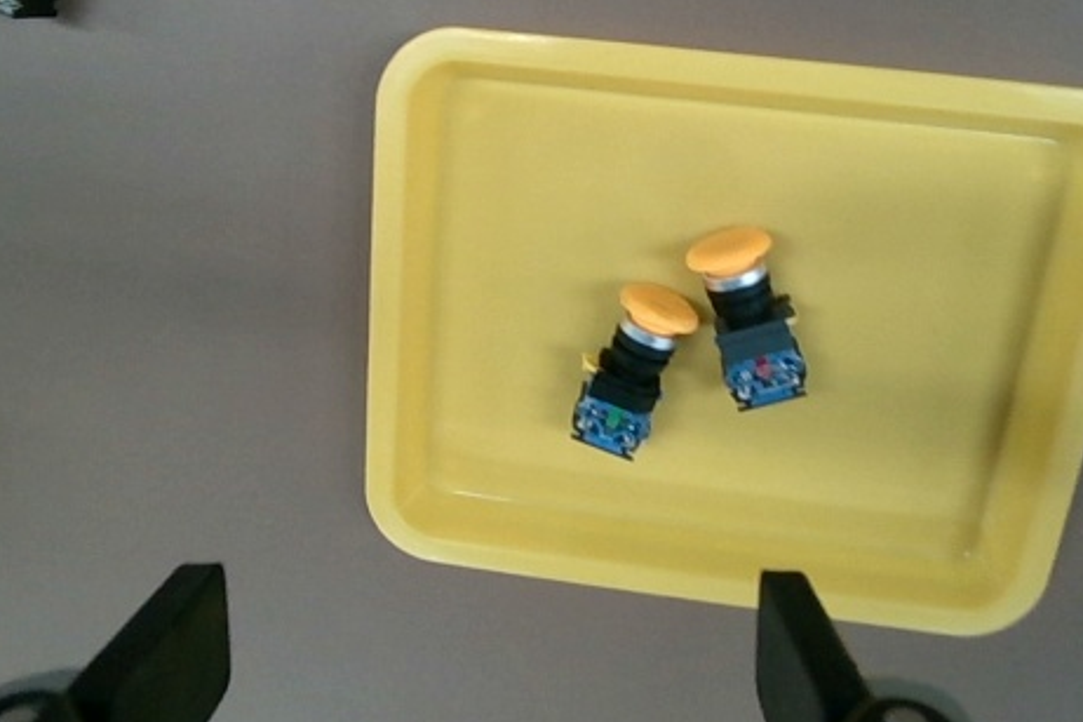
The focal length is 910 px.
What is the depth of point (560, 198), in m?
0.434
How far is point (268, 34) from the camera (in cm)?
42.9
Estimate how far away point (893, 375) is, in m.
0.438
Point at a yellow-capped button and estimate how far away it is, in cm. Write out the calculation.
Location: (654, 306)
Edge pixels: (620, 291), (694, 328)
Span in pixels = √((694 − 620)² + (328 − 291)²) = 83 px
Real span ≈ 3.7 cm
Depth = focal length × real span ÷ span in pixels = 910 × 3.7 ÷ 83 = 40.6 cm
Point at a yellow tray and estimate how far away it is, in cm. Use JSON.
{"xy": [957, 222], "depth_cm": 41.4}
